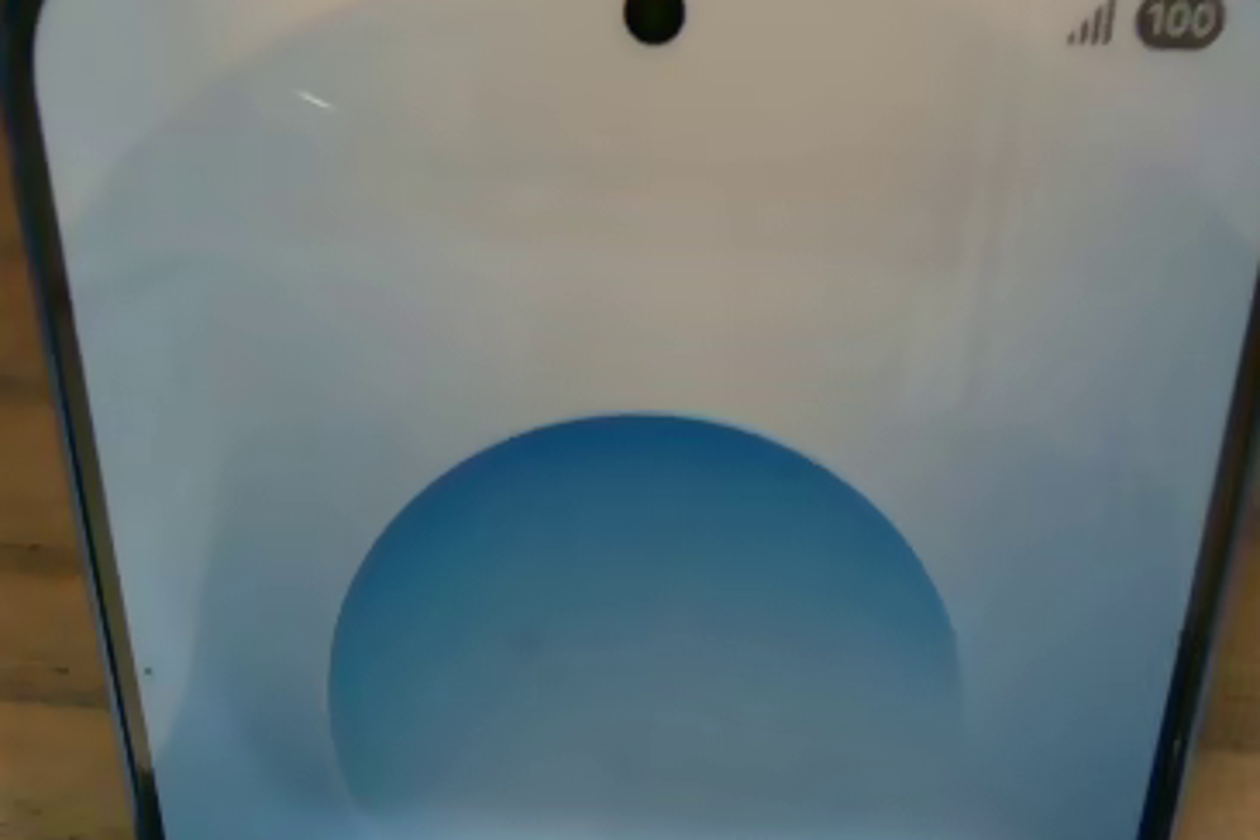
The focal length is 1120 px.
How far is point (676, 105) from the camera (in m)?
0.06
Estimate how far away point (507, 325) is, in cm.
6.7
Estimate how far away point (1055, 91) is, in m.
0.06
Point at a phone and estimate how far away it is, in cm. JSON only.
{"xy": [666, 315], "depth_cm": 6.7}
